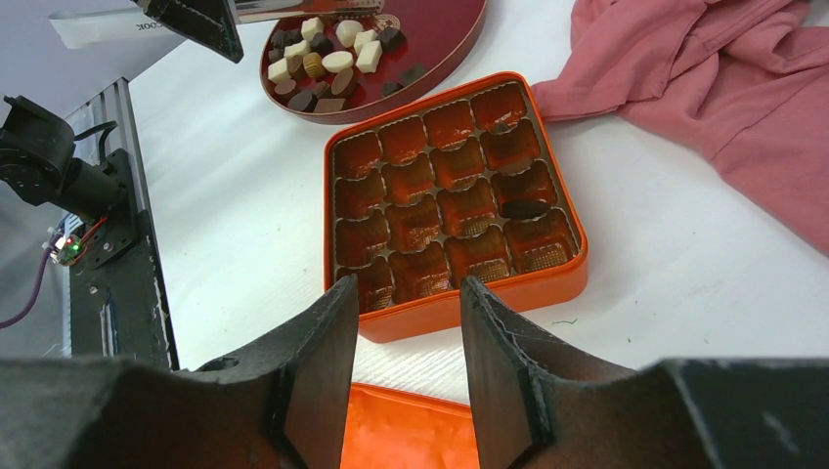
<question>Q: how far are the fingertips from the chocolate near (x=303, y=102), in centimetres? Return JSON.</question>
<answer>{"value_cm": 39.3}</answer>
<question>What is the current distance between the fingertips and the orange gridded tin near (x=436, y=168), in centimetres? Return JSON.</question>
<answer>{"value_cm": 22.1}</answer>
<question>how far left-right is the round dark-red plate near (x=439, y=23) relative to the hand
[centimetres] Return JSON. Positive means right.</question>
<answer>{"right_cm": 3.3}</answer>
